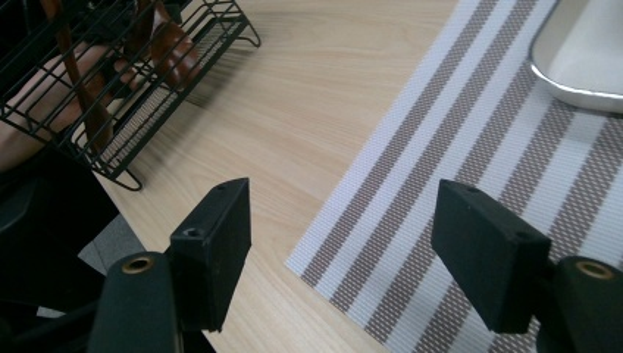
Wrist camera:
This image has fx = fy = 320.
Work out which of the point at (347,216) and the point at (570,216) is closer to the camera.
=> point at (570,216)
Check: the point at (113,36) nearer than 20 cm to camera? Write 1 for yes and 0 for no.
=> 0
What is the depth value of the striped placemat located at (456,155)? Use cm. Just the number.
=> 16.9
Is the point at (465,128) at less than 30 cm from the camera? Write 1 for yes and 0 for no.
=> 1
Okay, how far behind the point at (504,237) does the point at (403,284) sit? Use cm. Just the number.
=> 8.3
